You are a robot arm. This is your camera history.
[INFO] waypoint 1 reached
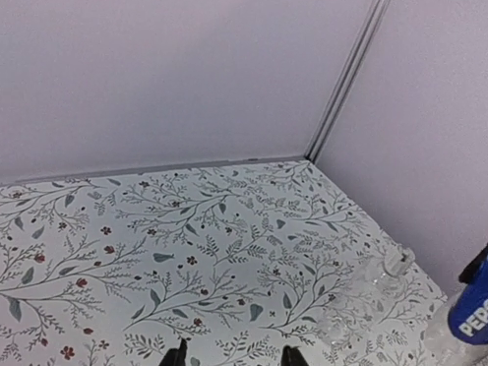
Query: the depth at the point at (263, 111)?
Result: That's 0.778 metres.
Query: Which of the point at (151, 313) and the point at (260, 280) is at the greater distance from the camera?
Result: The point at (260, 280) is farther.
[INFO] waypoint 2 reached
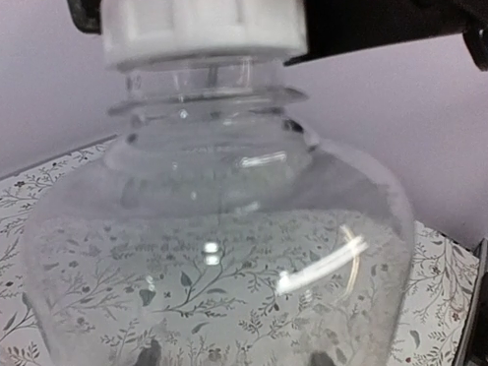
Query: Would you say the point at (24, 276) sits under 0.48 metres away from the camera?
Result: yes
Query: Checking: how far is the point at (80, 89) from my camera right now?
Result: It's about 0.572 metres away.
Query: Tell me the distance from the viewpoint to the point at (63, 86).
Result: It's about 0.541 metres away.
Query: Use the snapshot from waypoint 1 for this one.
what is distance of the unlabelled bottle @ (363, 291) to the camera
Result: About 0.490 metres.
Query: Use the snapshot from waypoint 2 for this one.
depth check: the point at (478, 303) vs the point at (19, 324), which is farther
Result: The point at (478, 303) is farther.
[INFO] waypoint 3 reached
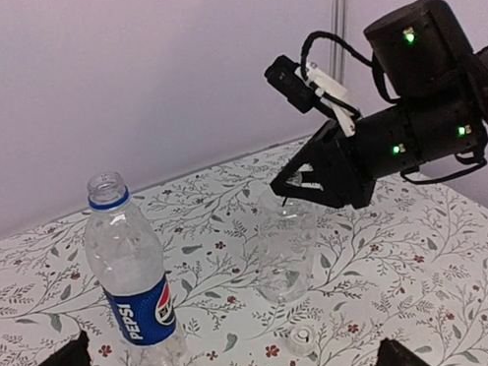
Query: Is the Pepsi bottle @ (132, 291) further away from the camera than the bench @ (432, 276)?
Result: no
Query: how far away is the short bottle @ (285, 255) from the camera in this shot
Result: Somewhere near 0.487 metres.
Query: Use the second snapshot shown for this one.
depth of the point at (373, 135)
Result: The depth is 0.632 metres.
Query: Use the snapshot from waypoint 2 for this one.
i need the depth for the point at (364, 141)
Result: 0.649 metres from the camera.
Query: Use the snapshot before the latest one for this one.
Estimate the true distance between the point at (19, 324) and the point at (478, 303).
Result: About 0.624 metres, straight-line.
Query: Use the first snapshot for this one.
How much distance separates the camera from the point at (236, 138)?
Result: I'd estimate 0.784 metres.
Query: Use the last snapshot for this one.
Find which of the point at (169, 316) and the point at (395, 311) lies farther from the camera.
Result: The point at (395, 311), by depth.
